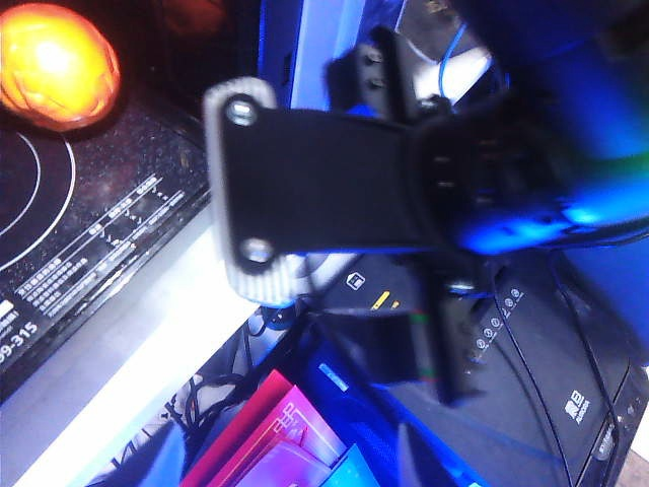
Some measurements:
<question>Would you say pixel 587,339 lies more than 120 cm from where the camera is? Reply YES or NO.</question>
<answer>NO</answer>
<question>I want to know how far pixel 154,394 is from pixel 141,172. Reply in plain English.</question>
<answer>About 15.4 cm.</answer>
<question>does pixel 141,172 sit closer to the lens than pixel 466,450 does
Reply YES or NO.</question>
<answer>YES</answer>
